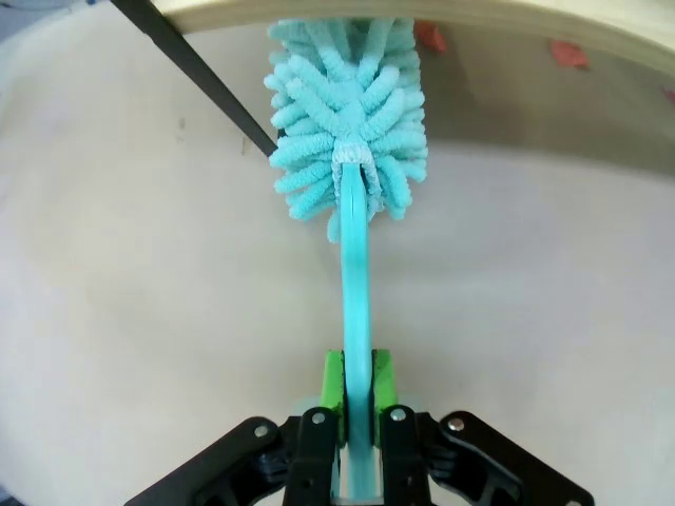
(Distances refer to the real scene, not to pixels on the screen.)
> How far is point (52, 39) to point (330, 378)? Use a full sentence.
In the real scene, point (52, 39) and point (330, 378) are separated by 489 mm, point to point.
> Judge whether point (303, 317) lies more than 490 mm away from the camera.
No.
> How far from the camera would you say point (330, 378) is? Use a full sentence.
In camera coordinates, point (330, 378) has a depth of 123 mm.
